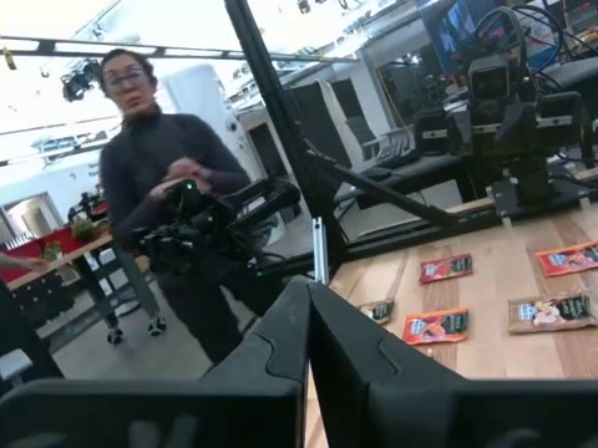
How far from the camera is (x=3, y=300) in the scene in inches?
65.55

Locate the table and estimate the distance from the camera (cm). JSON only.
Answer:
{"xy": [491, 274], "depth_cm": 56.1}

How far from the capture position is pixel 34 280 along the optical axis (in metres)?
2.866

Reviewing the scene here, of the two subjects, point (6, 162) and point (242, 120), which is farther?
point (242, 120)

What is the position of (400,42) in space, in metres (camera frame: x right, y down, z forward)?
(1.162, -2.096, 4.767)

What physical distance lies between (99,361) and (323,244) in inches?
128.73

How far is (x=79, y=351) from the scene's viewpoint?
3766 millimetres

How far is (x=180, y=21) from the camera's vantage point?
439.2cm

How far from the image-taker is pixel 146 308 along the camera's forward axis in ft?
12.105

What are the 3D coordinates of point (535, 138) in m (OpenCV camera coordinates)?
(0.293, -0.106, 0.525)

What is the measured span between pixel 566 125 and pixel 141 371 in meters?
2.946

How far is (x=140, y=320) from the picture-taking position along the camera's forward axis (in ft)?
13.049

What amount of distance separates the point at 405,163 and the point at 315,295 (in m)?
1.244

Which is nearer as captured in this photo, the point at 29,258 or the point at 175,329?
the point at 29,258

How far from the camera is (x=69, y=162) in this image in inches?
176.07

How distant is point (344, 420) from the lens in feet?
0.240

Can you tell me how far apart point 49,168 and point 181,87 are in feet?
5.669

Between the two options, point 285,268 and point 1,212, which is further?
point 1,212
